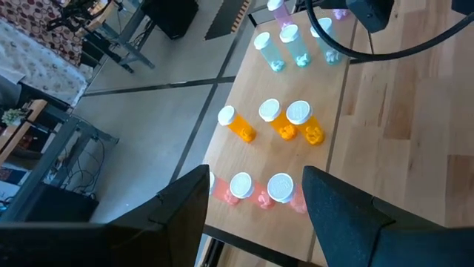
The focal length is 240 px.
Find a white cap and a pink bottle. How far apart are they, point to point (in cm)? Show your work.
White cap: pixel (298, 111), depth ≈ 25.5 cm
Pink bottle: pixel (247, 189), depth ≈ 24.6 cm
Difference in the image plane ≈ 9.7 cm
Depth difference = 25.5 - 24.6 = 0.9 cm
Total distance = sqrt(difference in the image plane^2 + depth difference^2) = sqrt(9.7^2 + 0.9^2) = 9.7 cm
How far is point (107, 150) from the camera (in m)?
2.944
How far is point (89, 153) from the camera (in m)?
3.128
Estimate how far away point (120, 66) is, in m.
4.205
